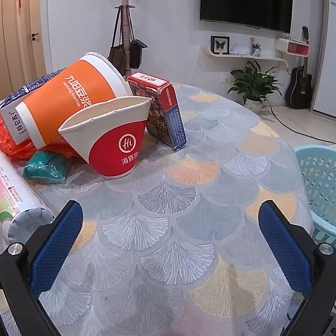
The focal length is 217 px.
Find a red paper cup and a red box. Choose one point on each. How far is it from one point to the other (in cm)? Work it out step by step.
Red paper cup: at (117, 142), depth: about 18.1 cm
Red box: at (165, 108), depth: about 19.4 cm
Offset across the image: about 5.0 cm
Depth offset = 19.4 - 18.1 = 1.3 cm
Distance = sqrt(offset across the image^2 + depth offset^2) = sqrt(5.0^2 + 1.3^2) = 5.2 cm
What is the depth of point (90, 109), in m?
0.17
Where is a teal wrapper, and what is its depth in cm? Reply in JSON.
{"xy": [46, 166], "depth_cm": 18.0}
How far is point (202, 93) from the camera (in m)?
0.42
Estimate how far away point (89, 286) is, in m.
0.12
